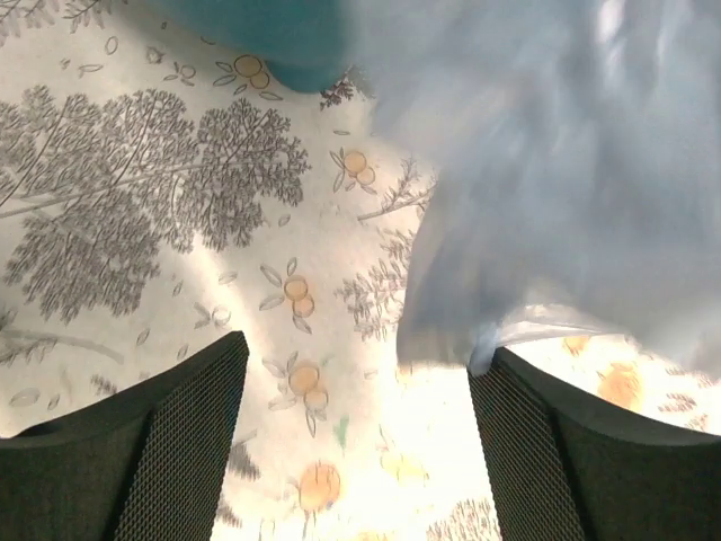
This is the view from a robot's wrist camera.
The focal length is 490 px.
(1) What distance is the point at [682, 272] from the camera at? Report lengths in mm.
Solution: I'd estimate 216 mm.
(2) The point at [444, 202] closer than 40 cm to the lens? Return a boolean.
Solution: true
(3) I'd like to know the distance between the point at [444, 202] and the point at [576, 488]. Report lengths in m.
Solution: About 0.14 m apart.
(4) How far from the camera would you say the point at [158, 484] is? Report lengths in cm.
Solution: The depth is 9 cm.
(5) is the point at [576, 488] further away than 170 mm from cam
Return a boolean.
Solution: false
